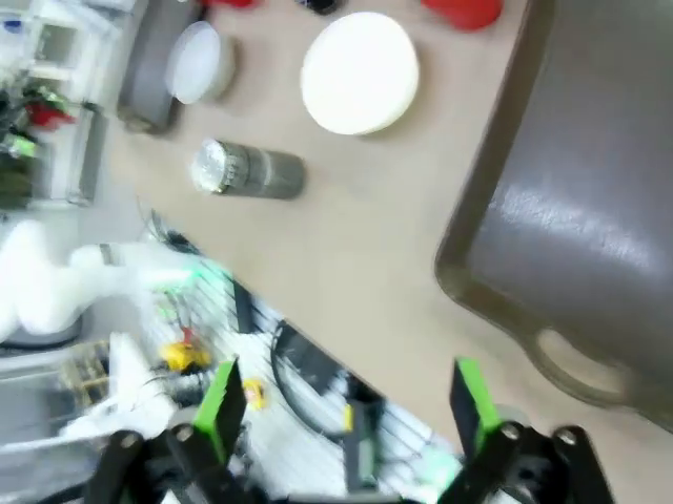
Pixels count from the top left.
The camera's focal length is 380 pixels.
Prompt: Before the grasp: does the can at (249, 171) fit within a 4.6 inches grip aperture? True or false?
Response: True

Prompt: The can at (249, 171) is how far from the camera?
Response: Estimated at 34.3 centimeters.

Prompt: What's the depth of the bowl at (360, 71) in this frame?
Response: It's 31.9 centimeters away.

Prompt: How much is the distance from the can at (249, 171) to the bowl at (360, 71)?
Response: Around 13.8 centimeters, point to point.

